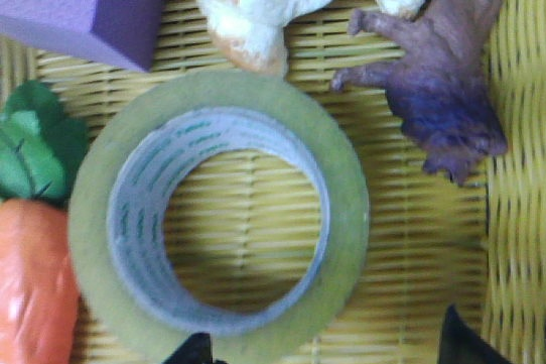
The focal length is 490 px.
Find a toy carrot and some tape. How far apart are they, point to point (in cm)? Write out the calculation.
Toy carrot: pixel (43, 143), depth ≈ 20.4 cm
Tape: pixel (202, 115), depth ≈ 19.0 cm
Gap across the image ≈ 6.8 cm
Depth gap = 20.4 - 19.0 = 1.4 cm
Distance = √(gap across the image² + depth gap²) = √(6.8² + 1.4²) = 6.9 cm
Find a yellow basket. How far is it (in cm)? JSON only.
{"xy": [520, 246], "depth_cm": 20.4}
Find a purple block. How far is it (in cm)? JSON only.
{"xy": [113, 32], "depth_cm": 20.0}
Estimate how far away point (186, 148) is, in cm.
21.2
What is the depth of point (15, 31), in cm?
20.7
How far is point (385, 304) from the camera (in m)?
0.23
